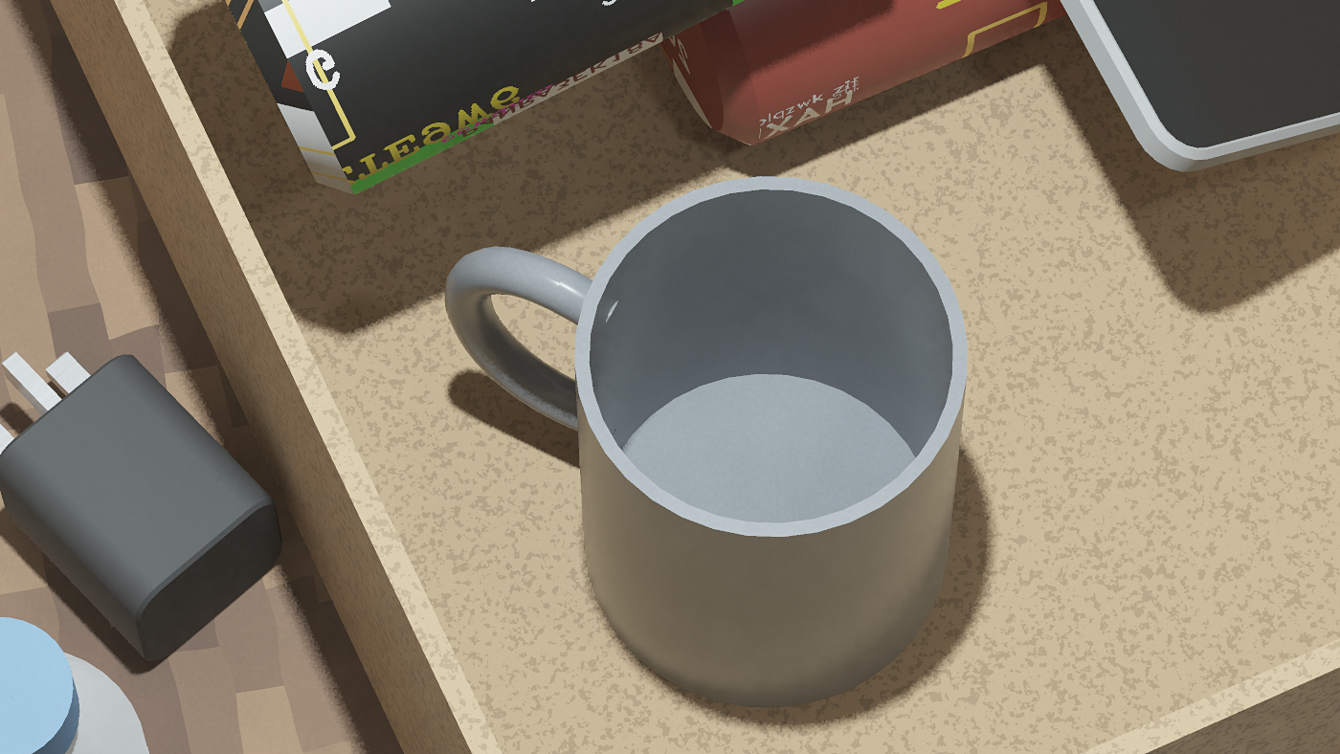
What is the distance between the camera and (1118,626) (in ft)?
4.157

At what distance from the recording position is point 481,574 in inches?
50.10

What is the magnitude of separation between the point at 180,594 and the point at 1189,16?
248 mm

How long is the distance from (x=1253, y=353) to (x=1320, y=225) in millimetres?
35

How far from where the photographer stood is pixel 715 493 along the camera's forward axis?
1.275 metres

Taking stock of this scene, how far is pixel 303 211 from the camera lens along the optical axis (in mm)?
1307

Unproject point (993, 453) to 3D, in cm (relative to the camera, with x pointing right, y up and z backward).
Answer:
(7.1, -1.7, -128.3)

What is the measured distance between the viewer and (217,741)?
4.137ft

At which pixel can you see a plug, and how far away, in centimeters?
(134, 500), 124.2 centimeters

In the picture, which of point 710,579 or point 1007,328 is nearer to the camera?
point 710,579

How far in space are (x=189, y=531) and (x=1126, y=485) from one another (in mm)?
207

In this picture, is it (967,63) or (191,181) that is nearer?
(191,181)

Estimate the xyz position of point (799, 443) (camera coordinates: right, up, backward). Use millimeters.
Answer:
(29, -15, -1280)

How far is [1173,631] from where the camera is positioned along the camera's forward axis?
126.6cm

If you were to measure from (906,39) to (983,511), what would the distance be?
10.5cm

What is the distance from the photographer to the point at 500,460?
4.210 feet

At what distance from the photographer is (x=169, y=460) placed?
1.246 m
